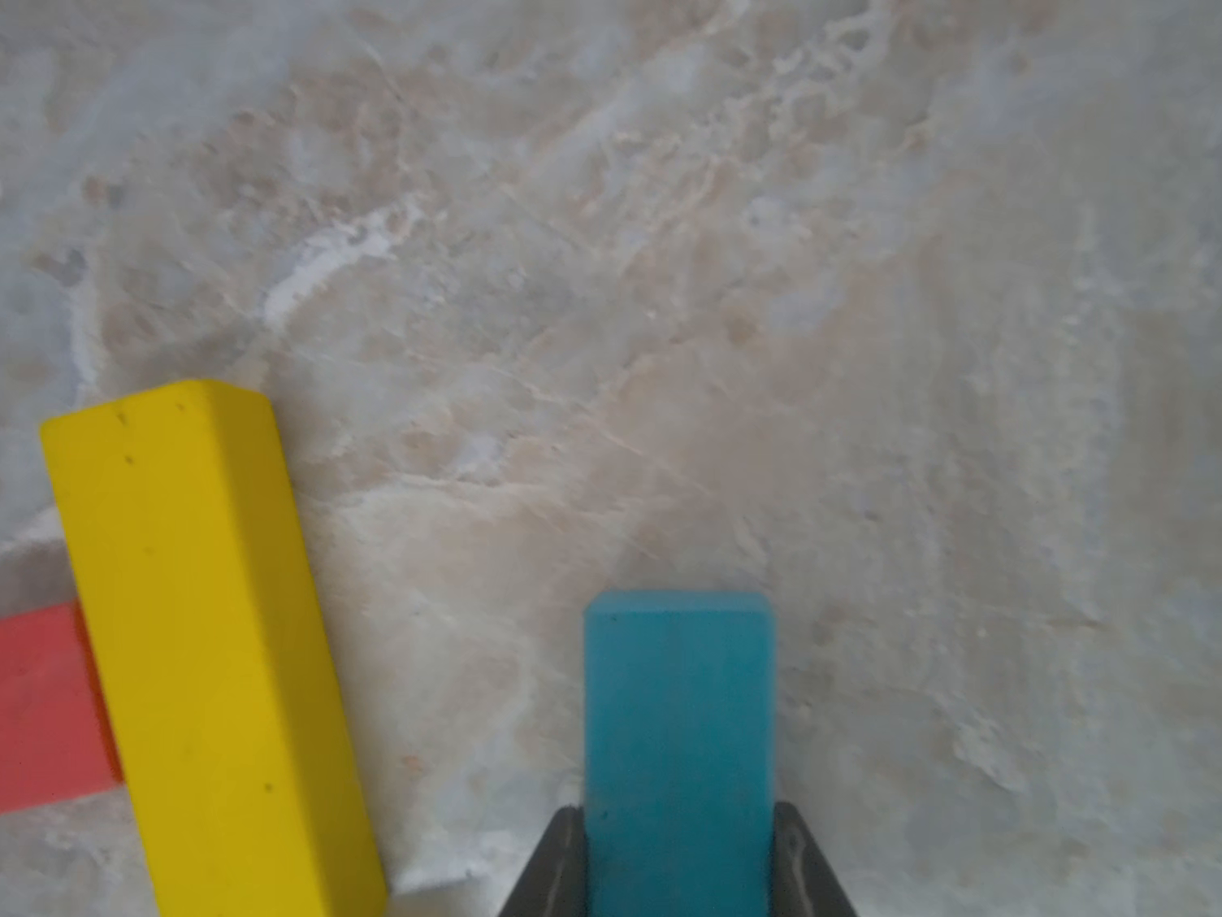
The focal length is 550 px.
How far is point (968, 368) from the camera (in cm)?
9.5
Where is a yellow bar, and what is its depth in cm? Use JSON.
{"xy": [166, 462], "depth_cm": 8.7}
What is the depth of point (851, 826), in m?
0.098
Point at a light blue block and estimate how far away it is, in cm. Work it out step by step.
Position in the image: (681, 652)
Opposite edges: (585, 783), (771, 783)
Span in pixels = 771 − 585 = 186 px
Actual span ≈ 2.9 cm
Distance from the camera = focal length × actual span ÷ span in pixels = 550 × 2.9 ÷ 186 = 8.6 cm
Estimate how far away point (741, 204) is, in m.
0.095
